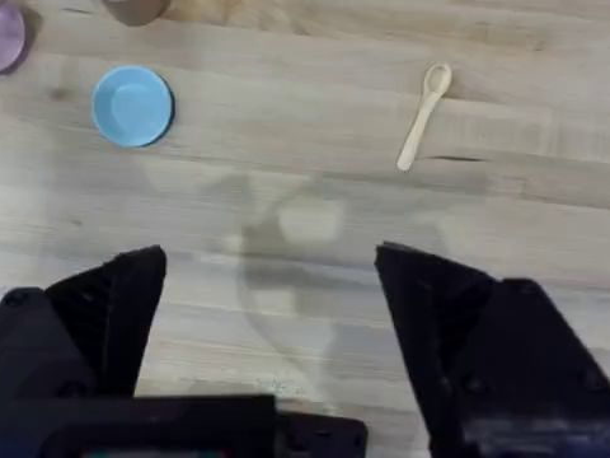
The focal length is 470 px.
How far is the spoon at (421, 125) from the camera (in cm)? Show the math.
Physical size ≈ 11.0 cm
Edges: (407, 169), (443, 63)
Size in the image = √((443 - 407)² + (169 - 63)²) = 112 px
Distance from the camera = focal length × physical size / size in the image = 470 × 11.0 / 112 = 46.2 cm
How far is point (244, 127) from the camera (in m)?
0.466
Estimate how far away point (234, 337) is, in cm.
47.7
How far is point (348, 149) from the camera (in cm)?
46.5
